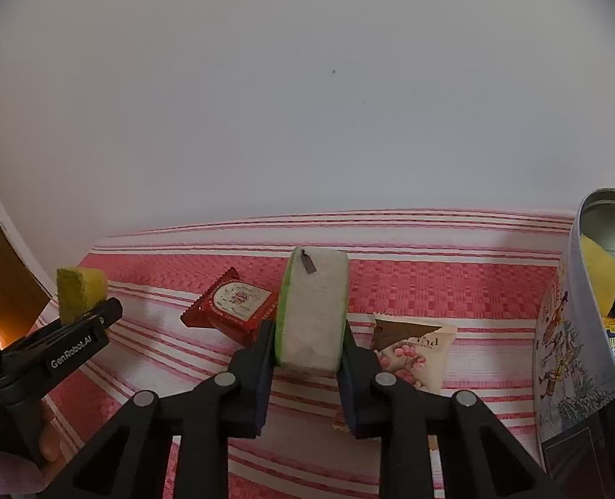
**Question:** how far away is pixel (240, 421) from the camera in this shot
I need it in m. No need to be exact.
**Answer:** ~0.06 m

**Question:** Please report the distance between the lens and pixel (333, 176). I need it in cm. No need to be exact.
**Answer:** ~31 cm

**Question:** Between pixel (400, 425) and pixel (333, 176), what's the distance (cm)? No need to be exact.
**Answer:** ~29 cm

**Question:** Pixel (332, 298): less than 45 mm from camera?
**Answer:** No

